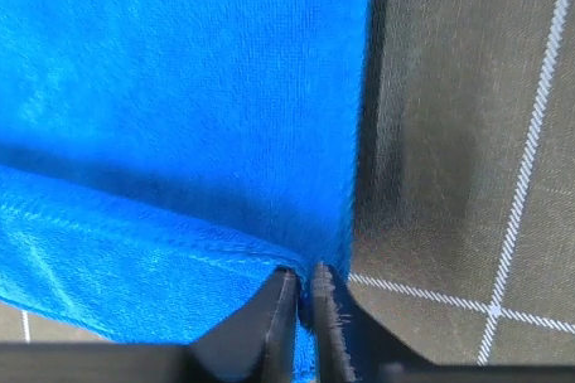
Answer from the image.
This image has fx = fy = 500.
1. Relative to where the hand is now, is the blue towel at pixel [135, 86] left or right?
left
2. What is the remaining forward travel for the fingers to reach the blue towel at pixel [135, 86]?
0.069 m
